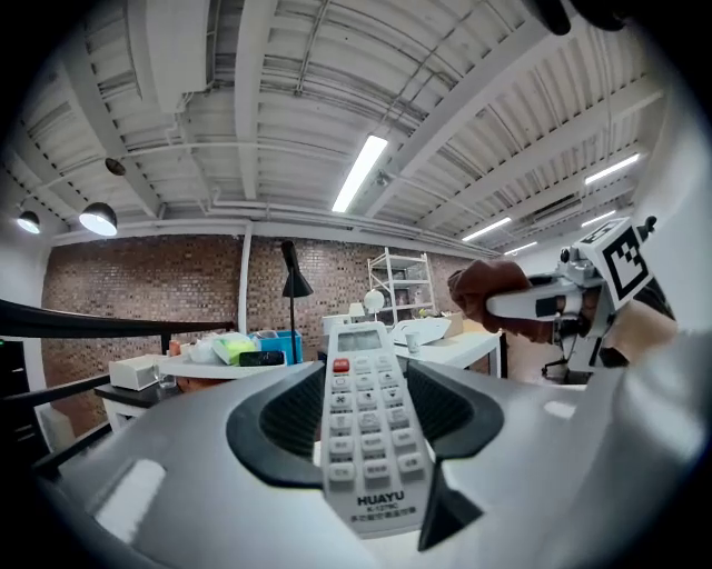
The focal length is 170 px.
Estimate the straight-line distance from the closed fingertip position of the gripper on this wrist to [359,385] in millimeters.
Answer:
24

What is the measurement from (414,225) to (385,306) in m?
2.16

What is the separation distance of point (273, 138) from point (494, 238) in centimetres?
599.7

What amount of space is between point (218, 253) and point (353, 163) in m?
2.34

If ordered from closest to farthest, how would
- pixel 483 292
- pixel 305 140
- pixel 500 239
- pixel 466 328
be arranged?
1. pixel 483 292
2. pixel 466 328
3. pixel 305 140
4. pixel 500 239

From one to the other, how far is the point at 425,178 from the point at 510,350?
2.65 m

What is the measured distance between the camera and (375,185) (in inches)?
93.37

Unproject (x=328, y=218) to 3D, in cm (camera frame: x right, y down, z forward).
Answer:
(-51.5, -102.8, 265.6)

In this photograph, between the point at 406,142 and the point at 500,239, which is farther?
the point at 500,239

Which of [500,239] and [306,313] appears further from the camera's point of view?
[500,239]

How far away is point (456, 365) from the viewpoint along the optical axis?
0.59 metres

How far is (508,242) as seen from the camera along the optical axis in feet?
15.32

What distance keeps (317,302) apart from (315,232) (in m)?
1.25

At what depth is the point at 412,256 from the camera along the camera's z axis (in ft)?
12.71

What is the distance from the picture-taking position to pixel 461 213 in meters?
3.39

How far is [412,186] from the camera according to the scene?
101.22 inches

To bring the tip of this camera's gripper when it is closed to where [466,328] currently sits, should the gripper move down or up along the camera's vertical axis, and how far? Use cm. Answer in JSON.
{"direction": "down", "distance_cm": 31.6}

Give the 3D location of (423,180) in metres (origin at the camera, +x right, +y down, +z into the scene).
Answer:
(1.042, -1.654, 2.447)

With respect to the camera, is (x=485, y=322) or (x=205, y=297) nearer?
(x=485, y=322)

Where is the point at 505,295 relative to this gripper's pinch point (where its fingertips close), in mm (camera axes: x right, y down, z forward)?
(144, -38, 33)

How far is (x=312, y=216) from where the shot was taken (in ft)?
8.36

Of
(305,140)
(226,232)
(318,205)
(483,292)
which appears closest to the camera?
(483,292)

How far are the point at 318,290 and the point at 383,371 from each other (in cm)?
270.8

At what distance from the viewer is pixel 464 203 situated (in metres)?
2.74

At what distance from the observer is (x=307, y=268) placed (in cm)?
271.4

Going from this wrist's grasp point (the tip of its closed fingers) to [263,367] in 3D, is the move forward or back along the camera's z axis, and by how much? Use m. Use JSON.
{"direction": "forward", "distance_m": 0.273}

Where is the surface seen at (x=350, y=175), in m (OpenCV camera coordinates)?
(-0.094, -1.102, 1.586)
